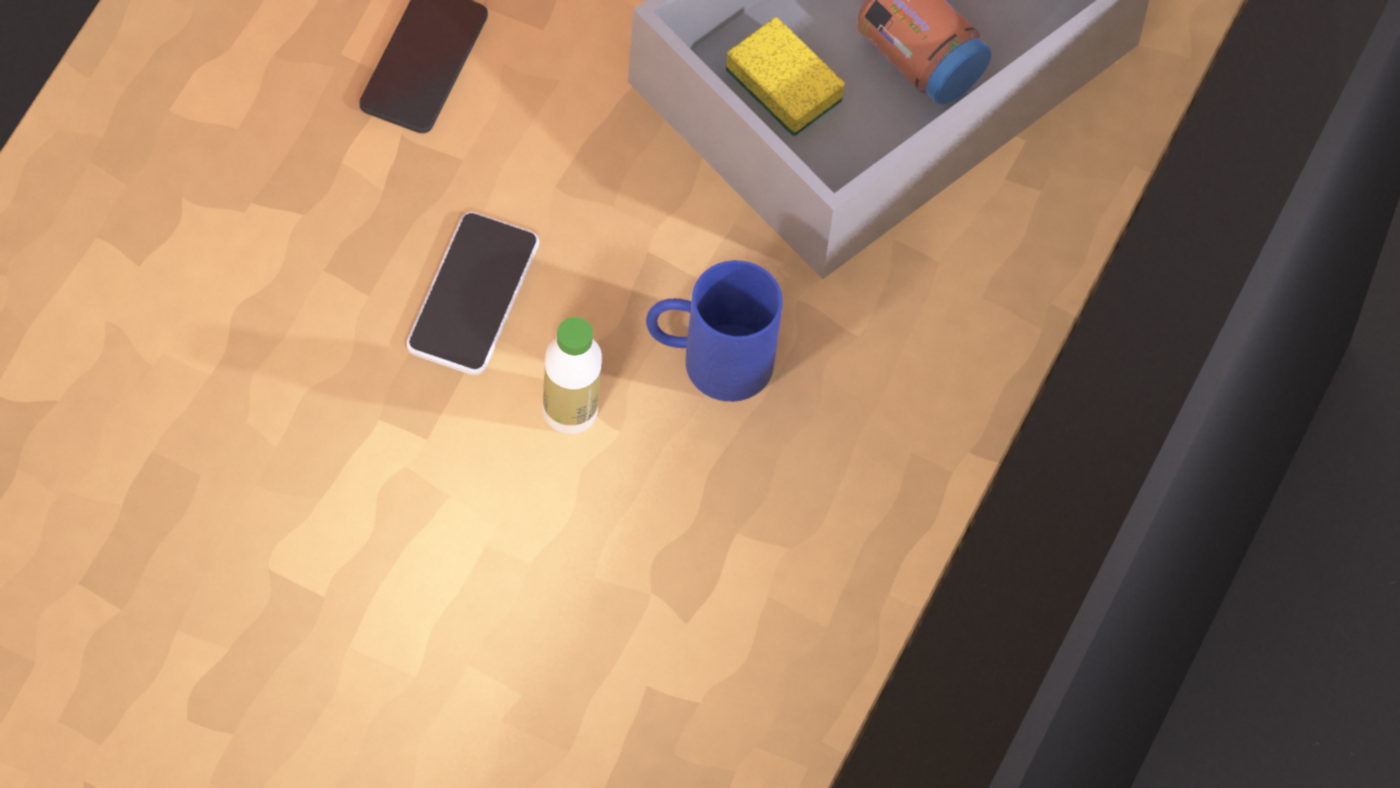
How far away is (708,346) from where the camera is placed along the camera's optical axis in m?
4.362

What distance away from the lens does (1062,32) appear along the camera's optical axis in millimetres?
4486

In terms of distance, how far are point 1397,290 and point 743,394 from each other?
4.441ft

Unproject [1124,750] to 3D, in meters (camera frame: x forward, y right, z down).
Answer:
(4.941, 0.406, 0.341)

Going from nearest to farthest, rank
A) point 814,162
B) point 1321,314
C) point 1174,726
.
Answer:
point 814,162, point 1321,314, point 1174,726

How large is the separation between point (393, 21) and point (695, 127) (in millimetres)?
296

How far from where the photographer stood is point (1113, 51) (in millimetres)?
4593

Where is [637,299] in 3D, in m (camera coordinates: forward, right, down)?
(4.476, -0.054, -0.082)

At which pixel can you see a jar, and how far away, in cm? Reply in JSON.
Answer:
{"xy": [926, 44], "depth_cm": 453.1}

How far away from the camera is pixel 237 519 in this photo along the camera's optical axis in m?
4.355

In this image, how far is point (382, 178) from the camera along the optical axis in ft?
14.829

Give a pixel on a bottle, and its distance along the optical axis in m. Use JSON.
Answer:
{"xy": [572, 377], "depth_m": 4.325}

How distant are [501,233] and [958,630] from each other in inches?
40.90

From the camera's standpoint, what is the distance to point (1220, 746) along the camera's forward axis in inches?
208.78

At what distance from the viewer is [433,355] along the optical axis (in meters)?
4.430

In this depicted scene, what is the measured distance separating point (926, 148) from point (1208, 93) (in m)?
1.294

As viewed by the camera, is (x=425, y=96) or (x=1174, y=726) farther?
(x=1174, y=726)

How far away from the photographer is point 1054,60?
177.31 inches

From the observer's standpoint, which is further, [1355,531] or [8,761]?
[1355,531]
